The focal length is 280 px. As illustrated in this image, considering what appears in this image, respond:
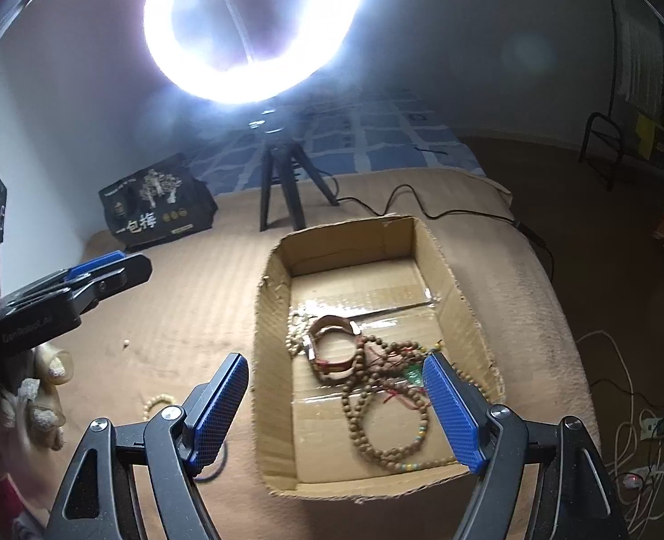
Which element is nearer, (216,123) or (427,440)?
(427,440)

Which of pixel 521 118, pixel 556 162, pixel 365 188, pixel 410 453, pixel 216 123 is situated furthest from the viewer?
pixel 521 118

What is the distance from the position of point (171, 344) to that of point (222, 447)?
0.159m

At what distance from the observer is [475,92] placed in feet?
3.765

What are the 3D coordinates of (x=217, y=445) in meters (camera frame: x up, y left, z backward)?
(-0.058, 0.039, -0.073)

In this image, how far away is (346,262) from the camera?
339 millimetres

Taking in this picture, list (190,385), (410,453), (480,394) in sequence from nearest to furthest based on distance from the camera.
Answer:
(480,394)
(410,453)
(190,385)

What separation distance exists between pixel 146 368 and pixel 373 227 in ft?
1.115

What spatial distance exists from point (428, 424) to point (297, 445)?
0.114 m

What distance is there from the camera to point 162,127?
84.1cm

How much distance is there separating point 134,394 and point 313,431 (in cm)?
24.3

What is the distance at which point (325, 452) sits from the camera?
196mm

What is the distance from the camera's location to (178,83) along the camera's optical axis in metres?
0.252

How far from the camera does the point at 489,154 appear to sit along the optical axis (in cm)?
120.3

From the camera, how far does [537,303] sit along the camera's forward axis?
0.261 meters

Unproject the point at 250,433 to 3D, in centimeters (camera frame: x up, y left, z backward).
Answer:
(-15.2, 7.8, -22.1)

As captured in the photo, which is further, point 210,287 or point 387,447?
point 210,287

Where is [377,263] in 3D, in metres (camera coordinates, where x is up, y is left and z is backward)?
(0.008, -0.056, -0.337)

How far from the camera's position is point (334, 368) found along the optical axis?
9.36 inches

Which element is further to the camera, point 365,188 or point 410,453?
point 365,188

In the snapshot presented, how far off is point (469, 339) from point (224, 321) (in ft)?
0.897

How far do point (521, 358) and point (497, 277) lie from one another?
0.360 ft

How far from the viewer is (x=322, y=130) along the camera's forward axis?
0.787 m
